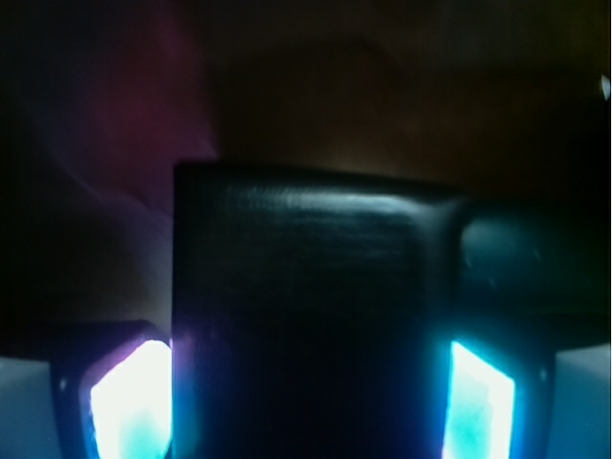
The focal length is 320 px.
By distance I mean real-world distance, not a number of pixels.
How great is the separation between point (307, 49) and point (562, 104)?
0.282ft

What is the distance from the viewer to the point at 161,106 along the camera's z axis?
9.8 cm

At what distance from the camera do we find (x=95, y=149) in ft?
0.327

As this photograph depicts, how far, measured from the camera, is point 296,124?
9.7 cm

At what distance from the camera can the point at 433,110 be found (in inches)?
3.82

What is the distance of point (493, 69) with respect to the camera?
97 mm

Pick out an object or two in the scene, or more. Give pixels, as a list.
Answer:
- black box (306,316)

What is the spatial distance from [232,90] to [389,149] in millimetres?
52

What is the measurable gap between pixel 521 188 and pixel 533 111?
0.086 feet

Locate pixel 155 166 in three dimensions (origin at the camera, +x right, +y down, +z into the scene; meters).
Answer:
(-0.043, -0.021, 0.099)

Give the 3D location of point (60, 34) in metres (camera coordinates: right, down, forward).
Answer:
(-0.076, -0.066, 0.095)

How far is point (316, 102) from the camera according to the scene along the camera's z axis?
0.317 feet

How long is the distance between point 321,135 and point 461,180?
46mm

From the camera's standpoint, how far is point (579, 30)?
0.092 metres

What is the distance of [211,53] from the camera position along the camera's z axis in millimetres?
96
